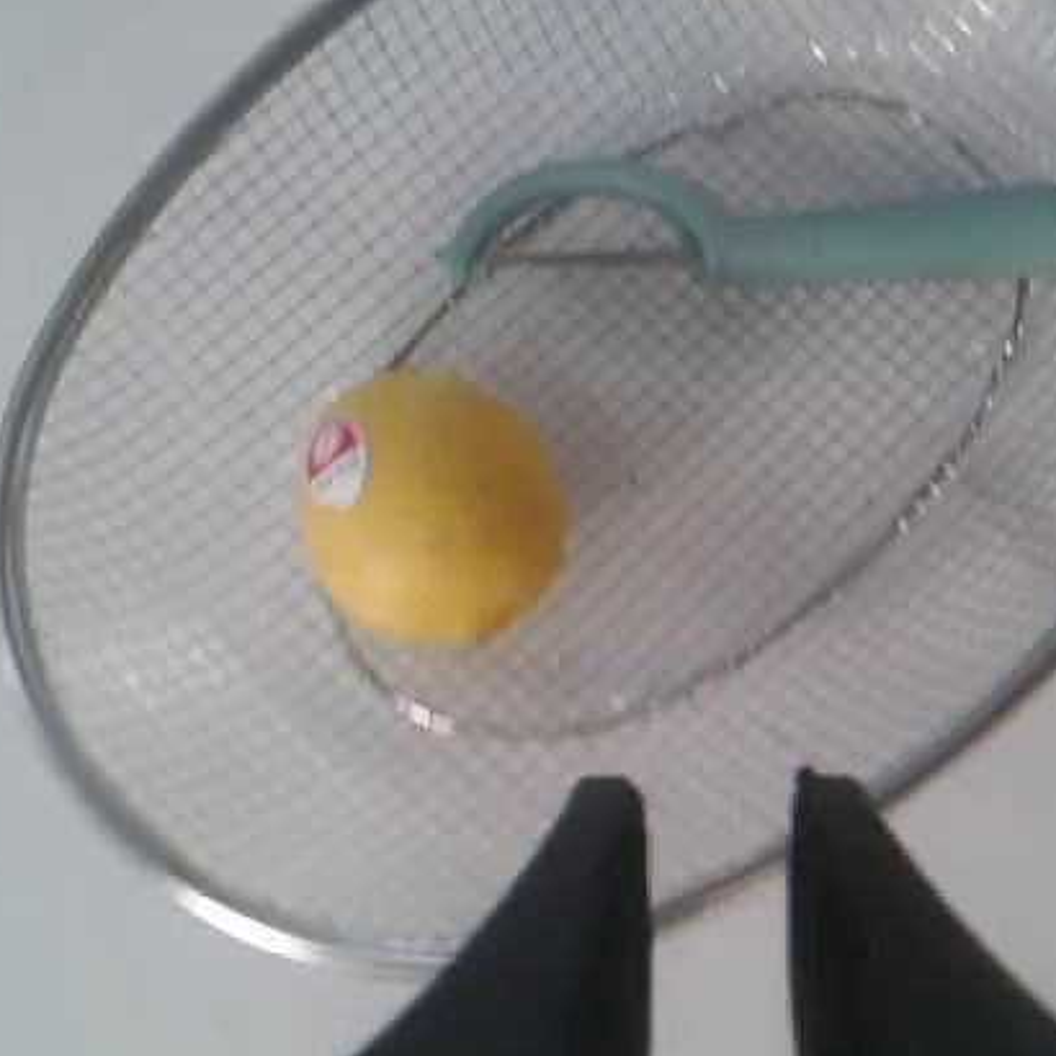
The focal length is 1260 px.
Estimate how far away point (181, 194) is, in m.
0.293
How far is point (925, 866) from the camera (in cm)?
31.6
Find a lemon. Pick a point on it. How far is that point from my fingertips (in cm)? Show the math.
Where the fingertips would meet: pixel (717, 867), depth ≈ 12.0 cm
Lemon: pixel (431, 485), depth ≈ 26.9 cm
Ahead = object depth - fingertip depth = 26.9 - 12.0 = 14.9 cm
Right of the fingertips ≈ -5.9 cm
Down from the fingertips ≈ -4.1 cm
Distance = √(ahead² + right² + down²) = √(14.9² + (-5.9)² + (-4.1)²) = 16.5 cm
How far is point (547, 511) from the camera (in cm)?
28.6
